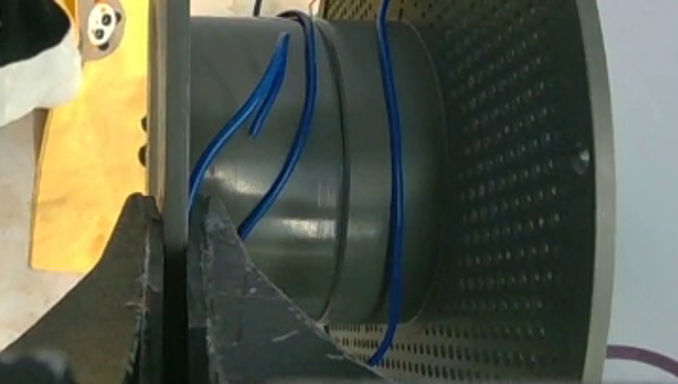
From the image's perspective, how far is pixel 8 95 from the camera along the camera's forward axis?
43.5 cm

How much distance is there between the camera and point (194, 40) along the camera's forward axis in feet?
0.576

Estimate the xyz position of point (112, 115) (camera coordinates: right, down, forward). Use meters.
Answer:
(-0.153, -0.051, 0.533)

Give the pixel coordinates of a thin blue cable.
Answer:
[396, 166]

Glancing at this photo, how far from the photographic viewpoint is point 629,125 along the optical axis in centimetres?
79.0

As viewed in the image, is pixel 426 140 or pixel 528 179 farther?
pixel 426 140

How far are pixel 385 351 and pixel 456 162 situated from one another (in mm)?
52

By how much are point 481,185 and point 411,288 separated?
33 mm

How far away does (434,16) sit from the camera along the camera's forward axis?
0.606 ft

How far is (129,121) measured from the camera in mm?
537

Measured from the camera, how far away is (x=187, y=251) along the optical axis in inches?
4.42

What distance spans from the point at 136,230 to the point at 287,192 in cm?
5.9

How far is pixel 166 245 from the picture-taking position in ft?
0.369

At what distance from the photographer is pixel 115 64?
543mm

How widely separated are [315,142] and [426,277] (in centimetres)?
3.8

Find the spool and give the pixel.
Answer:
[481,68]

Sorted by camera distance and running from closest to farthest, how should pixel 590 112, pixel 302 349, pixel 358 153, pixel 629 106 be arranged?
pixel 302 349
pixel 590 112
pixel 358 153
pixel 629 106

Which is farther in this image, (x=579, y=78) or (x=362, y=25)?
(x=362, y=25)

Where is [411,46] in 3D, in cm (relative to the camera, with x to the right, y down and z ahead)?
(1.6, -3.3, 18.8)
